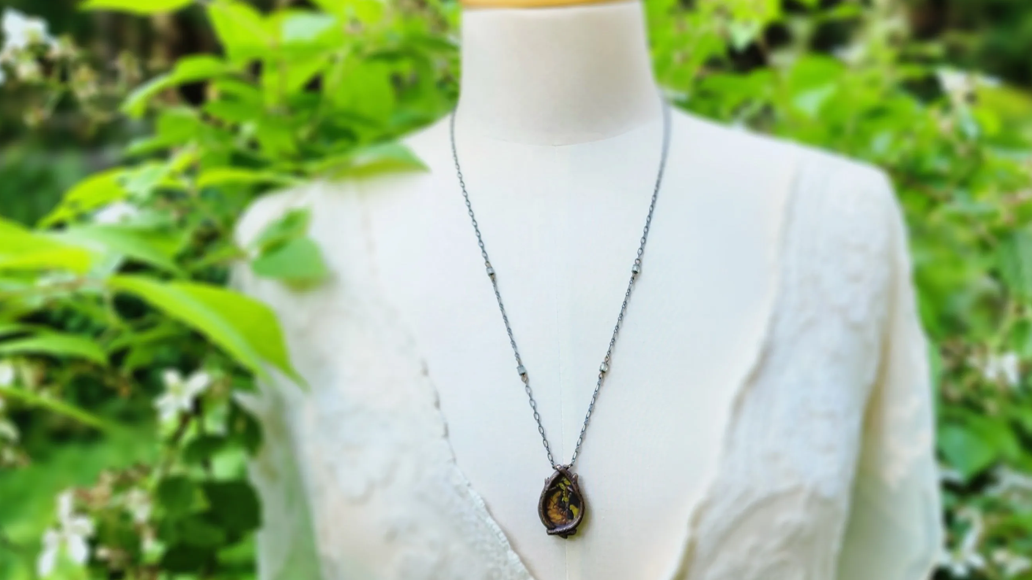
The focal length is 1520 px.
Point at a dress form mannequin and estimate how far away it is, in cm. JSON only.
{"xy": [568, 284], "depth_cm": 89.9}
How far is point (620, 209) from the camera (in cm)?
91.5
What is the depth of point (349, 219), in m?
0.932
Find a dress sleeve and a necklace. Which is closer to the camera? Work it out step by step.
Dress sleeve: pixel (891, 471), depth ≈ 98.2 cm
Necklace: pixel (562, 480), depth ≈ 85.3 cm
Compare the depths: 85.3 < 98.2
Closer: necklace
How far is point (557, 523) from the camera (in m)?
0.852
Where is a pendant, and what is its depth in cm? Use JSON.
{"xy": [561, 503], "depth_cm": 85.4}
